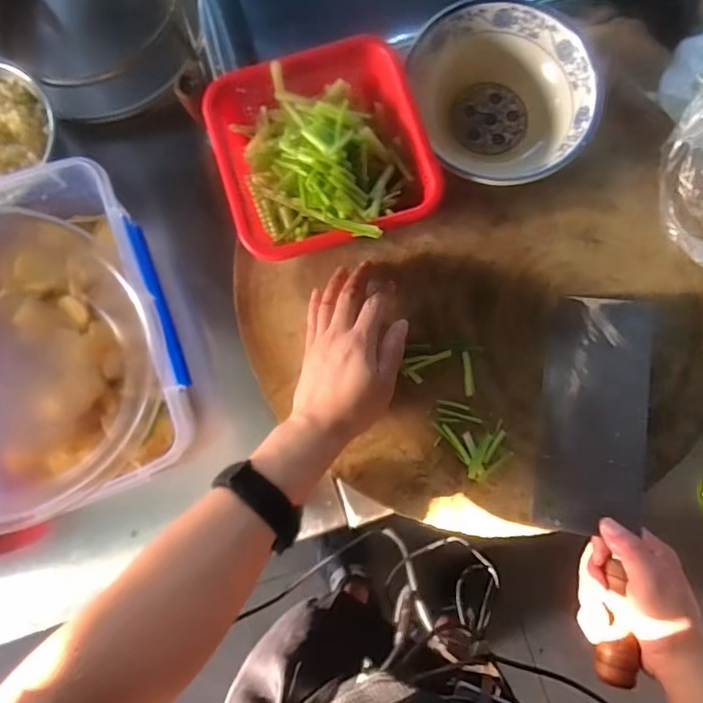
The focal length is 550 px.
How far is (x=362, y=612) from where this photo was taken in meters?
0.78

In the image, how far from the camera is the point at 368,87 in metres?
0.54

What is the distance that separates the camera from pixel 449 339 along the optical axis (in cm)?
51.1

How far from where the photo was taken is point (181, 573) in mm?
329

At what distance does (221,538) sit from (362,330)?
19.0 cm

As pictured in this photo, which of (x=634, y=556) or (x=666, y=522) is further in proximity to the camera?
(x=666, y=522)

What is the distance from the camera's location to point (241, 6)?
0.65m

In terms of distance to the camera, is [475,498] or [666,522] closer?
[475,498]

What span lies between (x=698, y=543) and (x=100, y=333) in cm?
168.5

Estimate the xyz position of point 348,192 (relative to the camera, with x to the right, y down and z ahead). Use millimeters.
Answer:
(-2, -135, 465)

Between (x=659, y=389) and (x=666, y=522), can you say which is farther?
(x=666, y=522)

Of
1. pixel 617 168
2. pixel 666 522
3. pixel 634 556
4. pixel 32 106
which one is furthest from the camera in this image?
pixel 666 522

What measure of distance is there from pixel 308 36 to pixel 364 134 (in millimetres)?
270

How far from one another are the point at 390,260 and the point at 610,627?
14.14 inches

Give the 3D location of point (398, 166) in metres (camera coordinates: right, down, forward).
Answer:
(0.042, -0.167, 0.497)

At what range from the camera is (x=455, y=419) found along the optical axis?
1.601ft

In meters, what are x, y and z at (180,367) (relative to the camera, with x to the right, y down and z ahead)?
(-0.161, 0.015, 0.517)

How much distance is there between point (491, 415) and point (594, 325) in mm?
125

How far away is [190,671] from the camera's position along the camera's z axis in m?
0.33

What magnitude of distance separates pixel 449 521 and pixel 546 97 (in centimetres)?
40.2

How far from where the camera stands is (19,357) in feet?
1.75

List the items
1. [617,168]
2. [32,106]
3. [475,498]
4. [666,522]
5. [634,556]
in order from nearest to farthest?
1. [634,556]
2. [475,498]
3. [617,168]
4. [32,106]
5. [666,522]

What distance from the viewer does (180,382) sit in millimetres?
505
